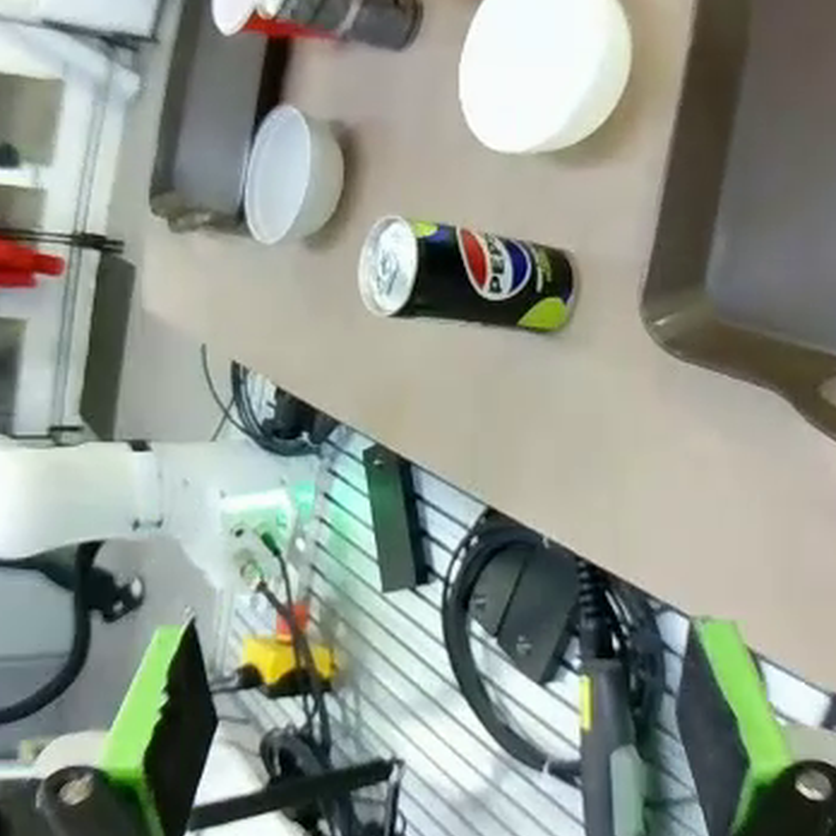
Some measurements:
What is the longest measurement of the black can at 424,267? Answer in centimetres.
roughly 12.0cm
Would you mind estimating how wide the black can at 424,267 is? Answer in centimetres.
roughly 4.6cm
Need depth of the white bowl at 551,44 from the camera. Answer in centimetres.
roughly 45.5cm
